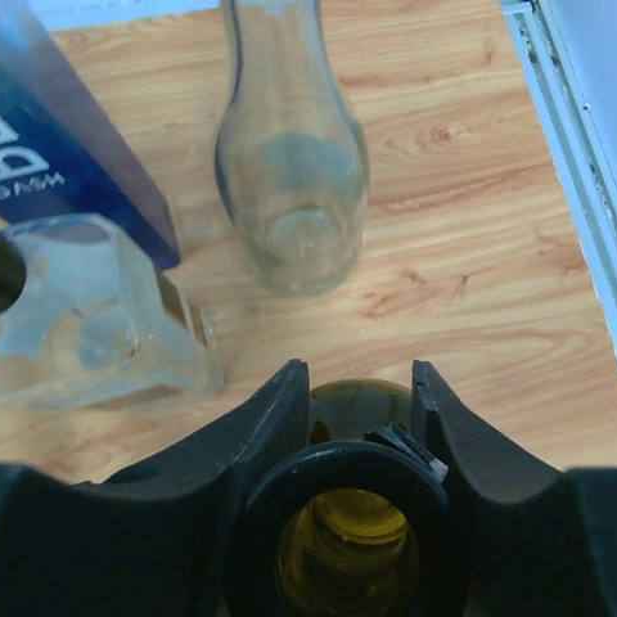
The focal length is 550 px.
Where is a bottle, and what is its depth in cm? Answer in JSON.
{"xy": [76, 333], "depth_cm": 19.5}
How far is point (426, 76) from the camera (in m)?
0.462
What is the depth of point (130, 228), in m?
0.327
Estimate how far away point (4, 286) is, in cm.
16.1
